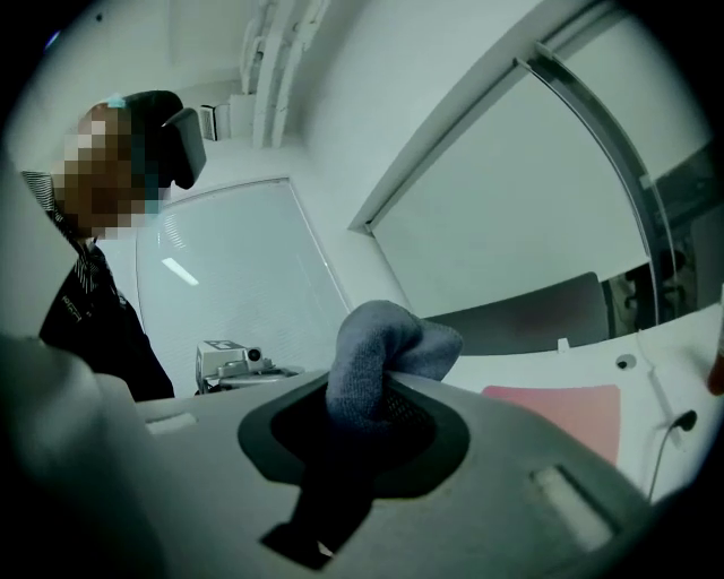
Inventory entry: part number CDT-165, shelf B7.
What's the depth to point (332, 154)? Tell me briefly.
1.080 m.
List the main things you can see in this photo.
Person, soft cloth, white device, pipes, dark cable
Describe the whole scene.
This is a wide-angle view of a pale room with white walls and large glass-like panels. Soft blue-grey material pokes up through a dark-rimmed opening in a pale surface in the foreground. Someone in dark clothes is on the left with their face blurred out, and a white work surface is on the right.
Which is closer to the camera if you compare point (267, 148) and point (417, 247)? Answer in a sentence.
Point (417, 247) is the nearer one.
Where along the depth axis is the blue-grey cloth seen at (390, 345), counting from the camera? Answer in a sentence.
It's 0.104 m away.
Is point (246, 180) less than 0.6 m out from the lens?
no
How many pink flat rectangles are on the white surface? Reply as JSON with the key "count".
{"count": 1}
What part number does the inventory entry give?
The part number is CDT-165.
